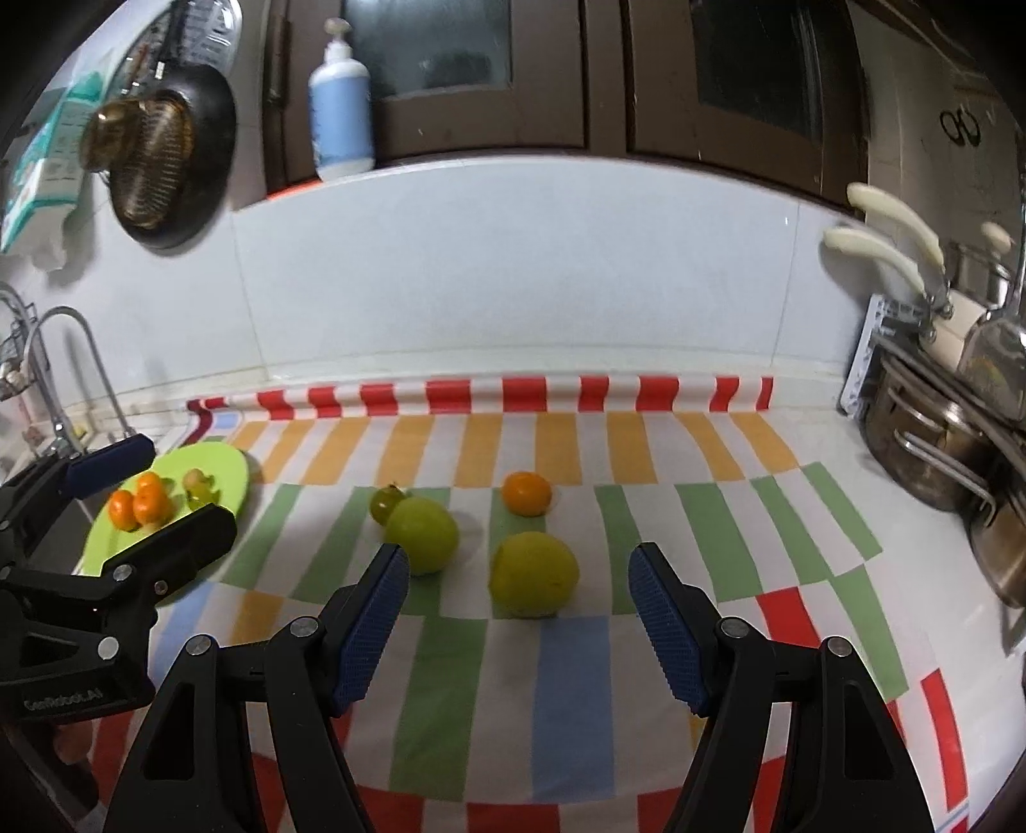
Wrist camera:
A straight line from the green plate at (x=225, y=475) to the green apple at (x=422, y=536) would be 24.1 cm long.
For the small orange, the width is 3.6 cm.
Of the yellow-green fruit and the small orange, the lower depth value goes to the yellow-green fruit.
